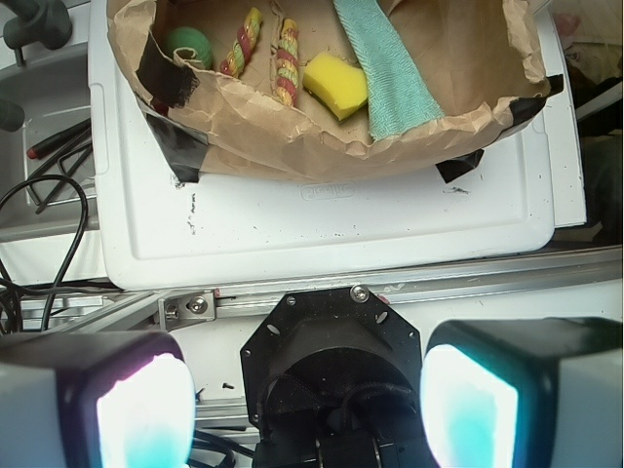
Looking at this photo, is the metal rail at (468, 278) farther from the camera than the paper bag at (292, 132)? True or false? True.
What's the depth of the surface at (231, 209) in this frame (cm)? About 29.2 centimeters.
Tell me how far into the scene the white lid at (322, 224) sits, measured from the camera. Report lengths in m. Looks like 0.290 meters.
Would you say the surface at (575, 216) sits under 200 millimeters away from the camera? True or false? False.
